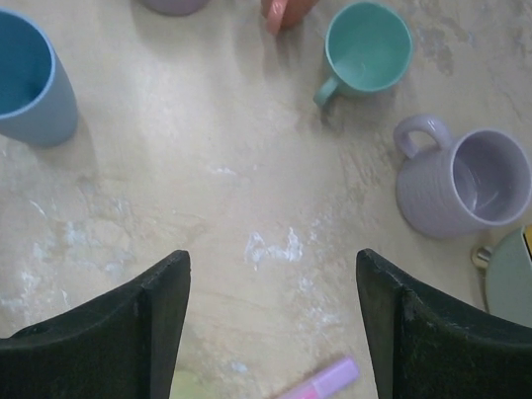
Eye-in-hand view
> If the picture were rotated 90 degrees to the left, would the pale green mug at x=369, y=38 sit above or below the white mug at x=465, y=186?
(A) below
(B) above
(A)
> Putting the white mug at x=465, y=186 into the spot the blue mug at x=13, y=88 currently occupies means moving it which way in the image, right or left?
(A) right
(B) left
(B)
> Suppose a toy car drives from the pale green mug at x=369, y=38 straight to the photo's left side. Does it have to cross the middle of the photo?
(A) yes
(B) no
(A)
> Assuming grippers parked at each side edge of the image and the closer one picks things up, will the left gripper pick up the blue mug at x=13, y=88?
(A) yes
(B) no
(A)
